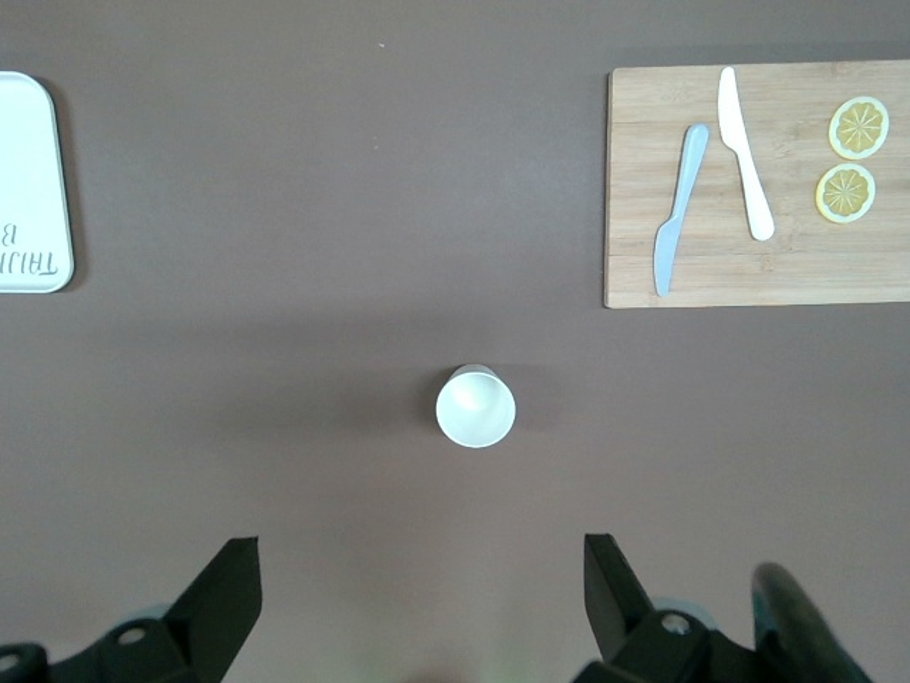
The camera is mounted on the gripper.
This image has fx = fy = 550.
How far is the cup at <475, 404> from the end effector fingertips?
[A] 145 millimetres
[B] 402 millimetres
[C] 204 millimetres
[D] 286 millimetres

B

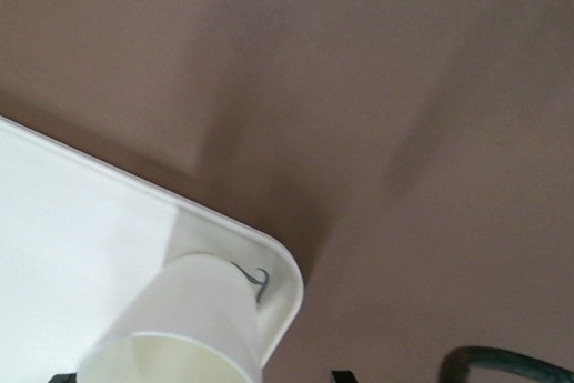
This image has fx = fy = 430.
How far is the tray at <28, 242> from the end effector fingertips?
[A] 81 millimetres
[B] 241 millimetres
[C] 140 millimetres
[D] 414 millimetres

C

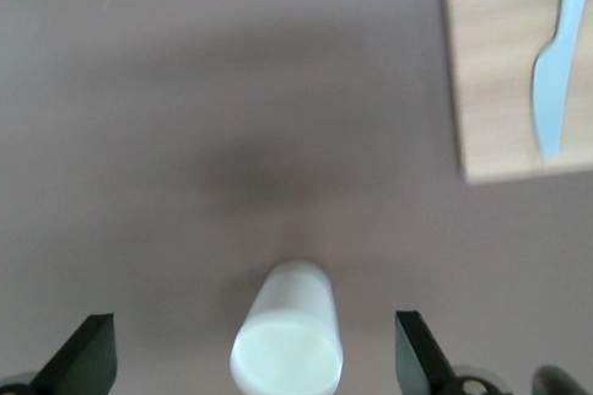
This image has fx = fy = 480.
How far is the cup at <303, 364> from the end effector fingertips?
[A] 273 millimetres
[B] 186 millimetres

B

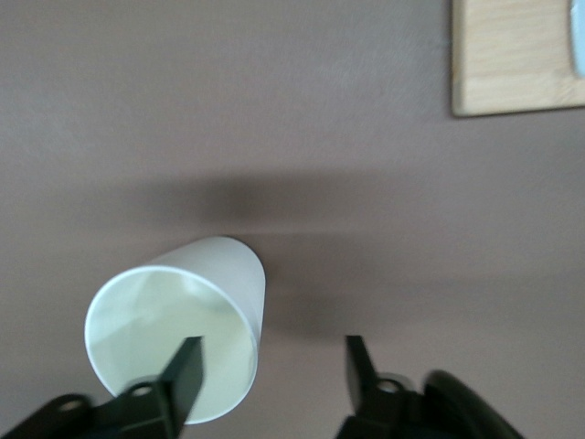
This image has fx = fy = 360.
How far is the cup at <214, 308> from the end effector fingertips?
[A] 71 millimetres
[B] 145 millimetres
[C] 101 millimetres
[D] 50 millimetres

A

